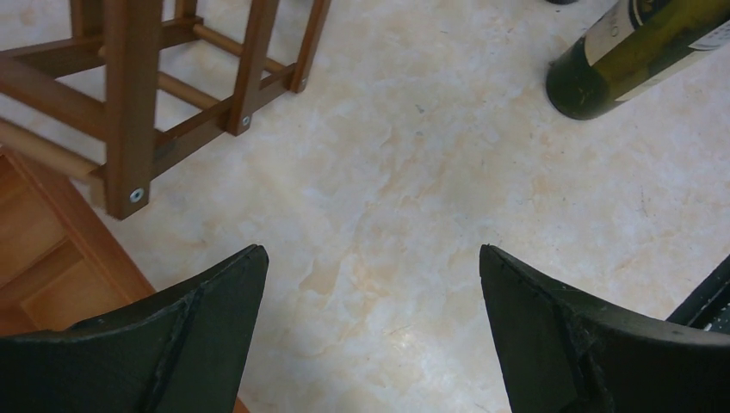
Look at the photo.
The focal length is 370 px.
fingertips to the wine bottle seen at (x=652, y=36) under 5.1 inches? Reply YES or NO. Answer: NO.
